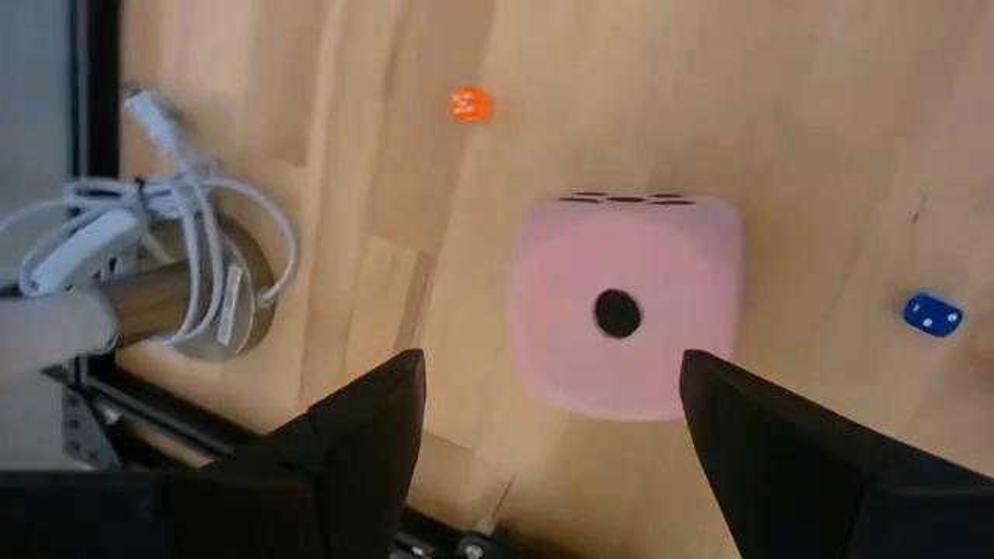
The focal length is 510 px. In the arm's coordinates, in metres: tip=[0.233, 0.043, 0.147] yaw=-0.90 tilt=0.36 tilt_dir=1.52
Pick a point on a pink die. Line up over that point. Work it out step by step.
Pink die: pixel (668, 277)
Spot straight below the gripper: (602, 290)
Offset right in the picture ≈ 0.027 m
Offset up in the picture ≈ 0.015 m
Picture right, in the arm's axes = (cos(yaw), sin(yaw)) = (cos(-0.90), sin(-0.90)) = (0.622, -0.783)
Picture up, in the arm's axes = (-sin(yaw), cos(yaw)) = (0.783, 0.622)
Move = offset right × picture right + offset up × picture up = 0.027 × (0.622, -0.783) + 0.015 × (0.783, 0.622) = (0.029, -0.012) m
Goal = tip + move = (0.233, 0.043) + (0.029, -0.012) = (0.262, 0.031) m
Distance to move = √(0.029² + (-0.012)²) = 0.031 m
Already lined up (within 0.02 m)? 0.031 ≥ 0.02, so no
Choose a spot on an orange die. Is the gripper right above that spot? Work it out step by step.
Orange die: pixel (471, 107)
Spot straight below the gripper: (602, 290)
Offset right in the picture ≈ -0.062 m
Offset up in the picture ≈ 0.089 m
Picture right, in the arm's axes = (cos(yaw), sin(yaw)) = (cos(-0.90), sin(-0.90)) = (0.622, -0.783)
Picture up, in the arm's axes = (-sin(yaw), cos(yaw)) = (0.783, 0.622)
Move = offset right × picture right + offset up × picture up = -0.062 × (0.622, -0.783) + 0.089 × (0.783, 0.622) = (0.031, 0.104) m
Goal = tip + move = (0.233, 0.043) + (0.031, 0.104) = (0.264, 0.147) m
Distance to move = √(0.031² + 0.104²) = 0.109 m
Lined up (within 0.02 m)? 0.109 ≥ 0.02, so no
